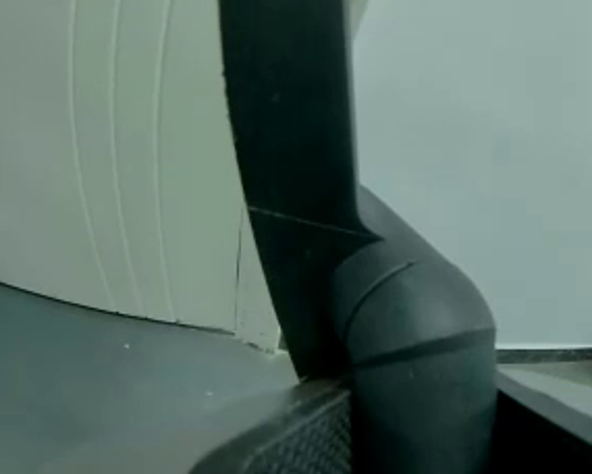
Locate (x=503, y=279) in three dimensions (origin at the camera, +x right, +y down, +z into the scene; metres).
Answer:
(0.511, 0.116, 0.665)

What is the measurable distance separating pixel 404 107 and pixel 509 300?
634 mm

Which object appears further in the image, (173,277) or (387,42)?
(173,277)

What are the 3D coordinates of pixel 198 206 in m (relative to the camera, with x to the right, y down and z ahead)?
(-0.181, -0.054, 0.613)

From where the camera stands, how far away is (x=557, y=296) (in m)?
0.694

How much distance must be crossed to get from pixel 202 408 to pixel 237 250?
0.392 metres

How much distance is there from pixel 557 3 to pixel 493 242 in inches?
19.46

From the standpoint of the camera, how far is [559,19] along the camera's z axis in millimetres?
299

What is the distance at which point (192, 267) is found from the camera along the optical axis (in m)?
0.715

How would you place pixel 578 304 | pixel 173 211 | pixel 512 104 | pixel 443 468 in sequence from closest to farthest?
pixel 443 468 → pixel 512 104 → pixel 173 211 → pixel 578 304

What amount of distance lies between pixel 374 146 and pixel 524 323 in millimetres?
766

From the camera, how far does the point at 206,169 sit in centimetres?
56.1

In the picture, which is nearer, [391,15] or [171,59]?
[391,15]

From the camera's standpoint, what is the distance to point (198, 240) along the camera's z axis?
0.665 m

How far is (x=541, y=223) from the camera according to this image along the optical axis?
0.544 m

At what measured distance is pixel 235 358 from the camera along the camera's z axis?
830 mm

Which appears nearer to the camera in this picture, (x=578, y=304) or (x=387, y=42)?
(x=387, y=42)

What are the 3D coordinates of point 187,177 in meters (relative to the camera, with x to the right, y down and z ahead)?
(-0.191, -0.100, 0.575)

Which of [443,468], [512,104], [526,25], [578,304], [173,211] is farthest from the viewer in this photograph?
[578,304]

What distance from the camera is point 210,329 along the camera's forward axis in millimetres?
860

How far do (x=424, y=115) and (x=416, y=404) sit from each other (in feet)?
1.563

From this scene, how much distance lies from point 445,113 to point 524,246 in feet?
1.312

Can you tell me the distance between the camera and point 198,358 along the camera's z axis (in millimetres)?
816
